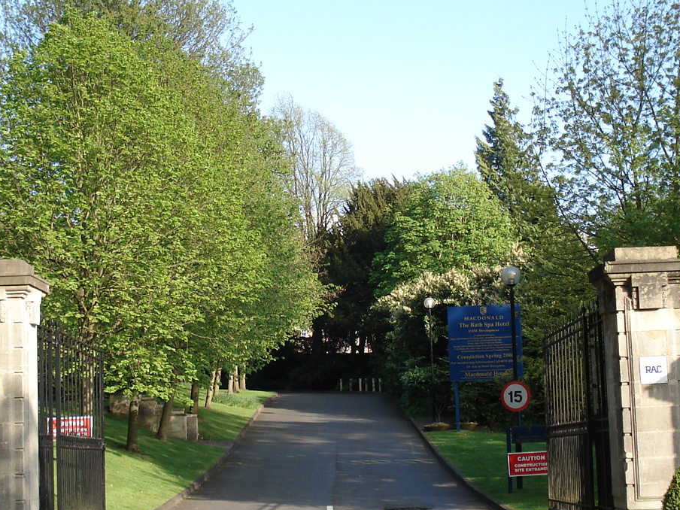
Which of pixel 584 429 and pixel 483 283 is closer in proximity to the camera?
pixel 584 429

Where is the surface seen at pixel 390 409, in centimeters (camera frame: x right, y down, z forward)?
(250, 764, 4713)

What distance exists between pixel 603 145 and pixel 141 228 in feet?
36.2

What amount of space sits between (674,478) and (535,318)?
42.5 ft

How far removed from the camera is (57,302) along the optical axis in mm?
21585

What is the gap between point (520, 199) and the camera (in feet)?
79.3

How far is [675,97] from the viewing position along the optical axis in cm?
2320

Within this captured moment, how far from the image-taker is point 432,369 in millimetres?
39089

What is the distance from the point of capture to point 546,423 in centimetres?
1688

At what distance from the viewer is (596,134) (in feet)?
76.4

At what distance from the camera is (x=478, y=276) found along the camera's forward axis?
4130cm

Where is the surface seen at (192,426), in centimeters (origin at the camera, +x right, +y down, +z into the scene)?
(-507, 592, 3266)

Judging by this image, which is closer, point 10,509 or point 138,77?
point 10,509

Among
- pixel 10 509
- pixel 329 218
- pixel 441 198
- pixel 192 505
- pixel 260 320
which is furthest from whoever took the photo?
pixel 329 218

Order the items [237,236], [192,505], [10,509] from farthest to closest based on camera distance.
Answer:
[237,236] > [192,505] > [10,509]

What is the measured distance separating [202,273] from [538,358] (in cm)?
1170

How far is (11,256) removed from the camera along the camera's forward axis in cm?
2168

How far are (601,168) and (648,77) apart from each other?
8.33 feet

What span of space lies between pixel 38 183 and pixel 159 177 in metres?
2.83

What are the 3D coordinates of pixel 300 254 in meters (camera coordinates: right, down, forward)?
(-1.99, 0.00, 48.39)

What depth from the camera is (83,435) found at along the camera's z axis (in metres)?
15.1

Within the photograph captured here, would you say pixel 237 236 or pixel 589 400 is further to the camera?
pixel 237 236

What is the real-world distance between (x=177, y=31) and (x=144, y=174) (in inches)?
525
